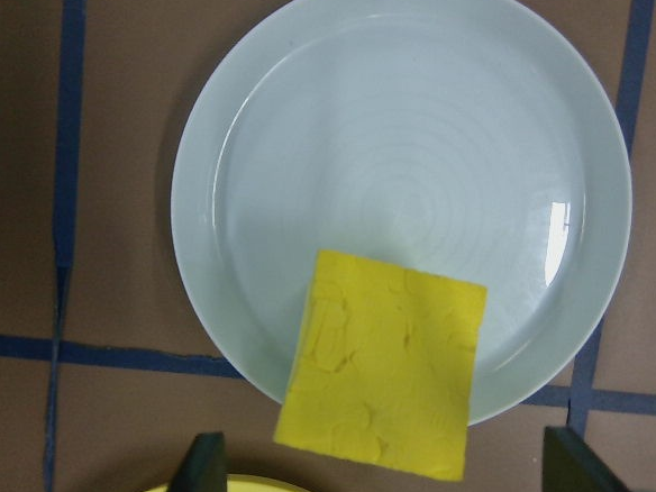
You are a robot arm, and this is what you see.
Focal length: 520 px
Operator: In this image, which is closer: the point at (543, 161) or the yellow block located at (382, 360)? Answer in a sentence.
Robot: The point at (543, 161) and the yellow block located at (382, 360) differ in depth, and the closer of them is the yellow block located at (382, 360).
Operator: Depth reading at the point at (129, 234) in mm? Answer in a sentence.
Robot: From where the picture was taken, the point at (129, 234) is about 230 mm away.
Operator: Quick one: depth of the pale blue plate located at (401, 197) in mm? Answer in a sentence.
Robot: The camera is separated from the pale blue plate located at (401, 197) by 224 mm.
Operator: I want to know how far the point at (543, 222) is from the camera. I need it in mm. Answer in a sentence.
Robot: The estimated depth of the point at (543, 222) from the camera is 222 mm.
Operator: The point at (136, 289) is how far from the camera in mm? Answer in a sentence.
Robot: The point at (136, 289) sits 233 mm from the camera.
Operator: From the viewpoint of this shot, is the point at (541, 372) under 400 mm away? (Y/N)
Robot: Y
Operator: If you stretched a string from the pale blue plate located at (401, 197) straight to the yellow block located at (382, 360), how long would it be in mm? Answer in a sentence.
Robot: A straight line from the pale blue plate located at (401, 197) to the yellow block located at (382, 360) would be 83 mm long.
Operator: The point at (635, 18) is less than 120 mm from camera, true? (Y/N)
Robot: N
